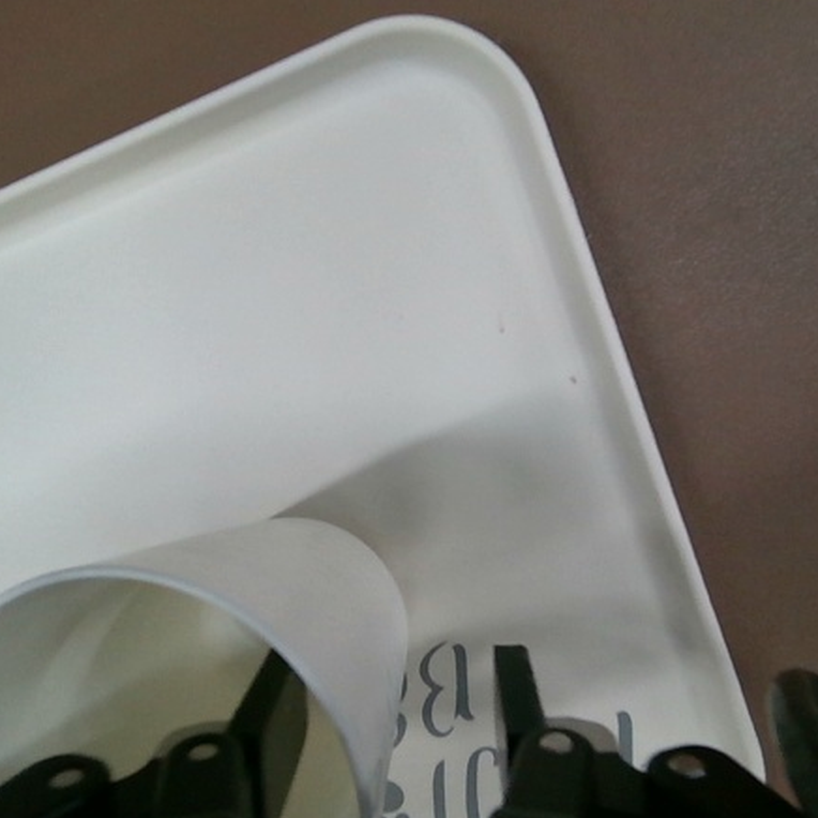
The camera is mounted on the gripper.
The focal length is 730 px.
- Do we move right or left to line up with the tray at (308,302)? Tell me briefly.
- The tray at (308,302) lies to the gripper's left.
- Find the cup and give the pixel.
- (175,621)
